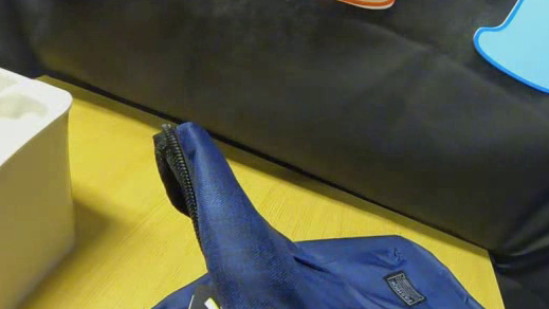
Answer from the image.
> What is the distance between the camera and pixel x=76, y=108?
Options: 316mm | 591mm
591mm
> In this picture, how far from the camera is pixel x=502, y=210?
Options: 490mm | 956mm
490mm
> Could you check if pixel x=542, y=275 is closer to the camera than 900mm?
Options: No | Yes
Yes
> In three-dimensional space, how far apart are pixel x=161, y=47 and pixel x=391, y=100?
Options: 371mm | 1510mm | 749mm | 3045mm
371mm
